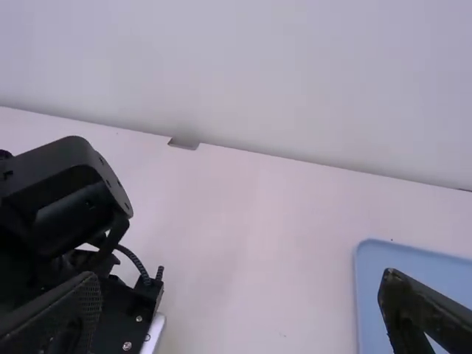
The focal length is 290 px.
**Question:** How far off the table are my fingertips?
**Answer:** I'd estimate 276 mm.

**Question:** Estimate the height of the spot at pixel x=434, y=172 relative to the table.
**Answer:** It's 19 mm up.

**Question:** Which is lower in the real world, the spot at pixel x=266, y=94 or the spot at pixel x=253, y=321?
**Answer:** The spot at pixel x=253, y=321 is lower.

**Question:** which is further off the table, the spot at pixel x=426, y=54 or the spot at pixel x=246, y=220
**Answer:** It's the spot at pixel x=426, y=54.

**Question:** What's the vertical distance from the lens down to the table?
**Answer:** The camera is at 365 mm.

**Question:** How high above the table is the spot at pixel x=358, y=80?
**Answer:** Its height is 173 mm.

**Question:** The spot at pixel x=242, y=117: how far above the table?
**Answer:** Its height is 66 mm.

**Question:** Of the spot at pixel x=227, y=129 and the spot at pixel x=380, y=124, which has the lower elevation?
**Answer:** The spot at pixel x=227, y=129 is lower.

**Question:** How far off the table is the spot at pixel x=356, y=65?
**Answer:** It's 197 mm up.

